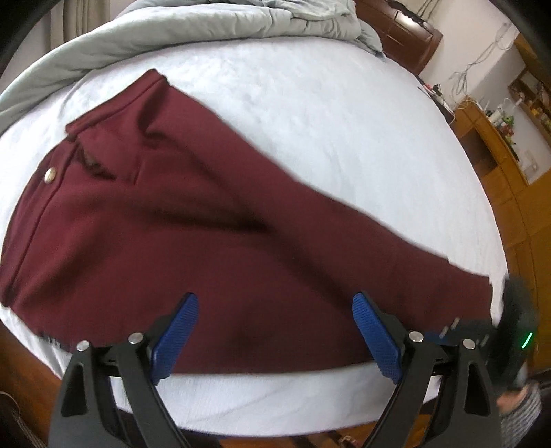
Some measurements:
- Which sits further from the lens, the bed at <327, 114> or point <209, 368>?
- The bed at <327, 114>
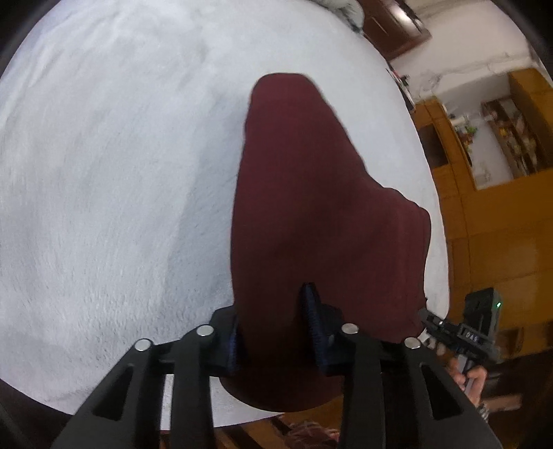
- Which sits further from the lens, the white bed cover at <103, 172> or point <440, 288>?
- Point <440, 288>
